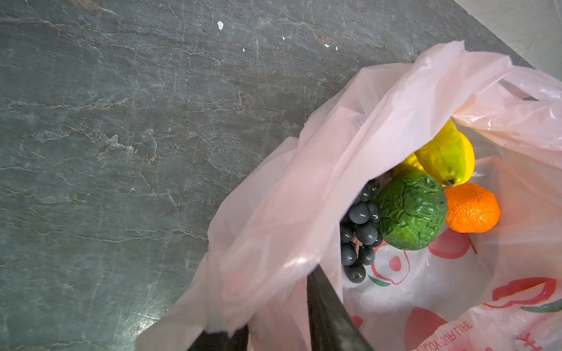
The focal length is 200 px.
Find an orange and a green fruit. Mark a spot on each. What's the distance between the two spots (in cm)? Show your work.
Orange: at (473, 215), depth: about 20.3 cm
Green fruit: at (410, 200), depth: about 17.0 cm
Difference in the image plane: about 8.9 cm
Depth difference = 20.3 - 17.0 = 3.3 cm
Distance = sqrt(difference in the image plane^2 + depth difference^2) = sqrt(8.9^2 + 3.3^2) = 9.5 cm
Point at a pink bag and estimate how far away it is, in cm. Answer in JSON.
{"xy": [447, 90], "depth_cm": 11.3}
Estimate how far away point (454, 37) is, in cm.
35.0
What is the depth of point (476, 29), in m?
0.38
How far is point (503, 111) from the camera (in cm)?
14.8
